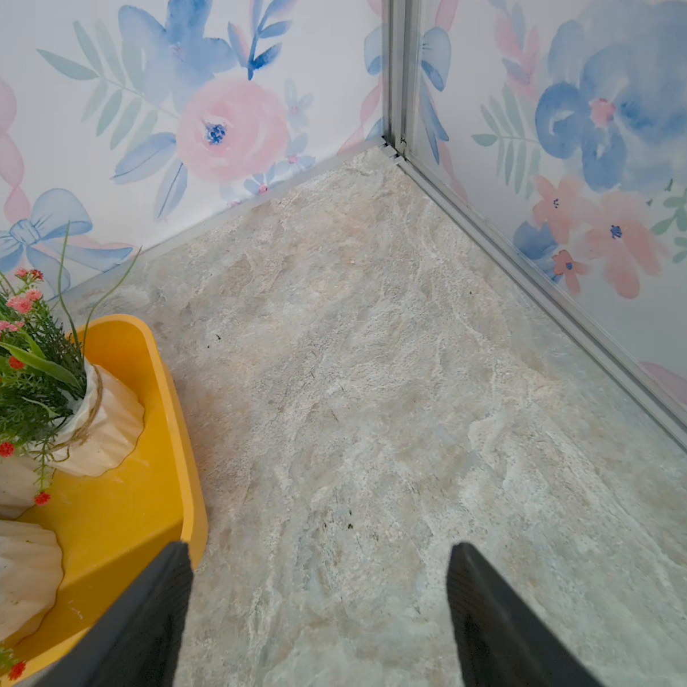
<question>If you cut the photo in half but wanted to keep the part of the yellow box near (115, 516), which half would you throw away, right or left? Answer in JSON.</question>
<answer>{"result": "right"}</answer>
<question>If you push the yellow box near (115, 516) toward the centre of the photo, on which side of it are you, right or left? Answer in JSON.</question>
<answer>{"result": "left"}</answer>
